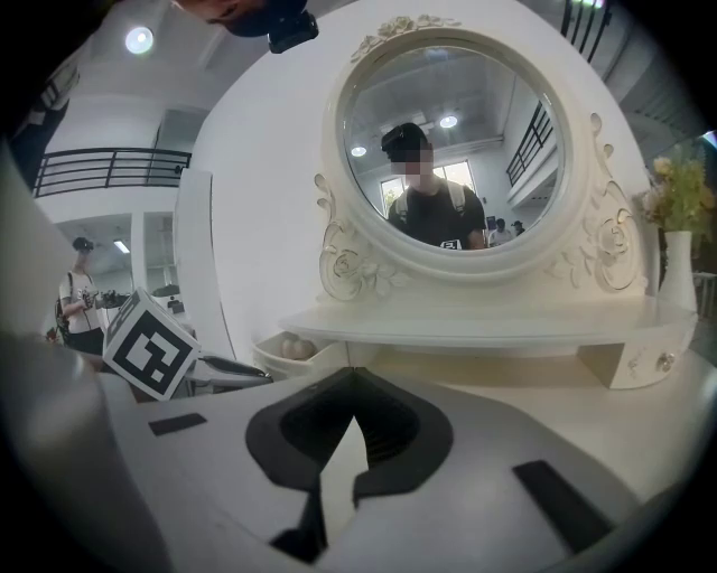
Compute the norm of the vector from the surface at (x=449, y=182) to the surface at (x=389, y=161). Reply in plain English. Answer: Best guess: 13.0 cm.
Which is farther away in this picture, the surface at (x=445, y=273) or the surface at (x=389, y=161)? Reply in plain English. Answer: The surface at (x=389, y=161) is the more distant one.
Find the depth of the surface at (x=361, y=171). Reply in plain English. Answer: Estimated at 32.8 cm.
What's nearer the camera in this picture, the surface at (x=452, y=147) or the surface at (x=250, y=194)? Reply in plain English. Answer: The surface at (x=452, y=147), it seems.
